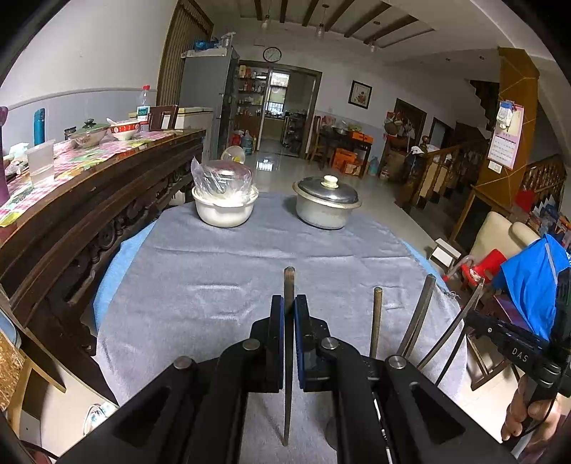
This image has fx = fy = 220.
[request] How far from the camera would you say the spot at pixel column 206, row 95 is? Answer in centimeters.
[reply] 224.2 cm
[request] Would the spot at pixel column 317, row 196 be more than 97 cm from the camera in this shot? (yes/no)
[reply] no
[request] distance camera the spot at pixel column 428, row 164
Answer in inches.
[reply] 102.0 in
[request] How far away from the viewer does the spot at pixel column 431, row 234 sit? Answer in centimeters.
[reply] 238.0 cm
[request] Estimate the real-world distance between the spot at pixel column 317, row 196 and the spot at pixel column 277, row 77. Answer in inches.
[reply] 184.6 in
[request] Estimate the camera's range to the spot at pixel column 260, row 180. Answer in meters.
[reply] 2.840 m
